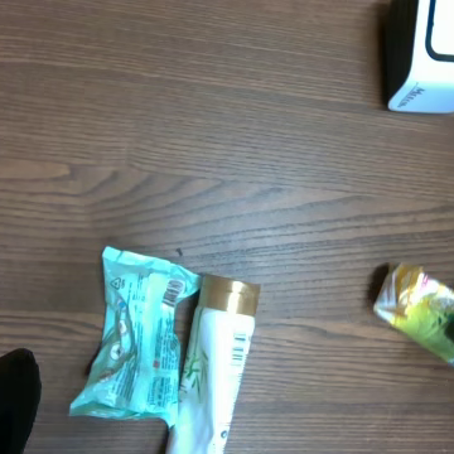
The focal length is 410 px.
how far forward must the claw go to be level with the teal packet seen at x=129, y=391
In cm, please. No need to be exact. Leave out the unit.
15
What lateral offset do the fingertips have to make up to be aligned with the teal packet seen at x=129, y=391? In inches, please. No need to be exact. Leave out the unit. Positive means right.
-3
